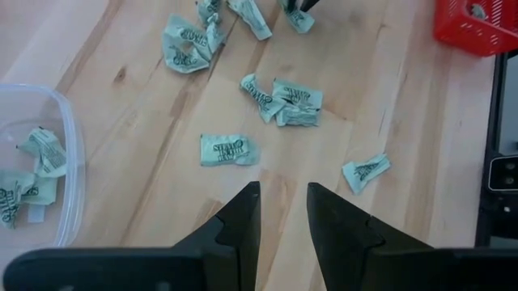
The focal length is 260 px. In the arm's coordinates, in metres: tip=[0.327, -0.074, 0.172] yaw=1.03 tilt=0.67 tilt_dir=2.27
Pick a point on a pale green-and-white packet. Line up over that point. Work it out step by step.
Pale green-and-white packet: at (270, 103)
Going straight down, the gripper lands at: (230, 210)
Error right in the picture: about 0.036 m
Error up in the picture: about 0.113 m
Picture right, in the arm's axes = (cos(yaw), sin(yaw)) = (cos(1.03), sin(1.03)) = (0.515, 0.857)
Picture up, in the arm's axes = (-sin(yaw), cos(yaw)) = (-0.857, 0.515)
Move = error right * picture right + error up * picture up = 0.036 * (0.515, 0.857) + 0.113 * (-0.857, 0.515) = (-0.078, 0.089) m
Goal = tip + move = (0.327, -0.074) + (-0.078, 0.089) = (0.249, 0.015) m
Length of the move = sqrt((-0.078)^2 + 0.089^2) = 0.118 m
Lined up to begin with (within 0.02 m)? 0.118 >= 0.02, so no
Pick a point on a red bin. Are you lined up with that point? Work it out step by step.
Red bin: at (486, 37)
Going straight down, the gripper lands at: (230, 210)
Error right in the picture: about 0.315 m
Error up in the picture: about 0.219 m
Picture right, in the arm's axes = (cos(yaw), sin(yaw)) = (cos(1.03), sin(1.03)) = (0.515, 0.857)
Picture up, in the arm's axes = (-sin(yaw), cos(yaw)) = (-0.857, 0.515)
Move = error right * picture right + error up * picture up = 0.315 * (0.515, 0.857) + 0.219 * (-0.857, 0.515) = (-0.025, 0.383) m
Goal = tip + move = (0.327, -0.074) + (-0.025, 0.383) = (0.302, 0.309) m
Length of the move = sqrt((-0.025)^2 + 0.383^2) = 0.384 m
Lined up (within 0.02 m)? 0.384 >= 0.02, so no
